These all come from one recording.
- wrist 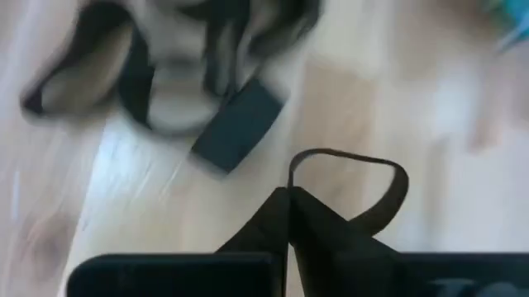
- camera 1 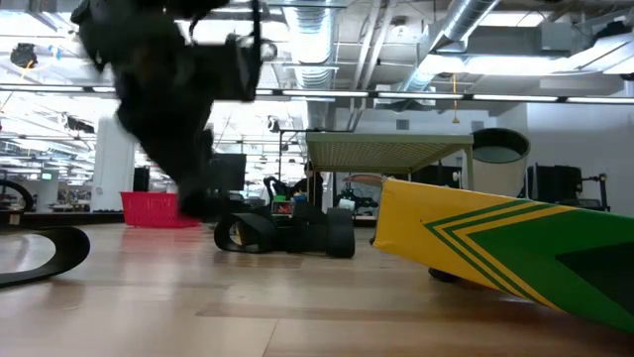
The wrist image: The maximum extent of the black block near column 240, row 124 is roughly 4 cm.
